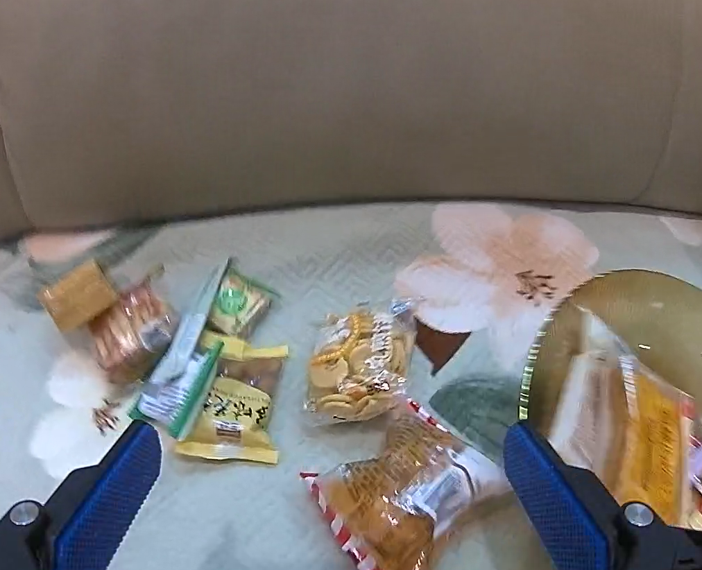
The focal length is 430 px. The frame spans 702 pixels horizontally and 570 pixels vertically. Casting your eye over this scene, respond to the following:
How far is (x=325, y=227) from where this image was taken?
1.187 feet

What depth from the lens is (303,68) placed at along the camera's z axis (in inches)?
11.94

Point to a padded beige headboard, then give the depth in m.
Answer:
(329, 56), 0.298 m

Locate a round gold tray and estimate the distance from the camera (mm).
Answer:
[697,313], 255 mm

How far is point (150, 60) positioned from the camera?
0.924 feet

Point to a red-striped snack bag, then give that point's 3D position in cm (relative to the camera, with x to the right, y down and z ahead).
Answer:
(399,514), at (2.5, 11.4, 19.2)

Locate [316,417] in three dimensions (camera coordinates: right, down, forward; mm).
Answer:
(-21, 83, 259)

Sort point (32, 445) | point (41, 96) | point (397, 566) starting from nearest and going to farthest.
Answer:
1. point (397, 566)
2. point (32, 445)
3. point (41, 96)

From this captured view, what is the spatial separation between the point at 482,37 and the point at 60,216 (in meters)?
0.438

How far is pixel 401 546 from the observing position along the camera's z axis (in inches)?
7.37

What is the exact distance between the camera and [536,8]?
27.1 cm

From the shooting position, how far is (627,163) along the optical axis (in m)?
0.374

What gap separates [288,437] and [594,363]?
0.190 m

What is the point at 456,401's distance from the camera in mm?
273

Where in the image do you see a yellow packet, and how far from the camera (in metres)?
(236,413), 0.252 metres

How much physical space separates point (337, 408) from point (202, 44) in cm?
28.2

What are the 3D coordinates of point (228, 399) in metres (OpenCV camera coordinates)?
(-0.076, 0.072, 0.255)

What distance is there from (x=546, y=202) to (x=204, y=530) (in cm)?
40.4

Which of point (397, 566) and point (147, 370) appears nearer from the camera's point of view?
point (397, 566)

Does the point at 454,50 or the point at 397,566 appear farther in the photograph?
the point at 454,50

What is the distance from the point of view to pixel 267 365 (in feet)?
0.917

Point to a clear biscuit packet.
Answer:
(357, 365)
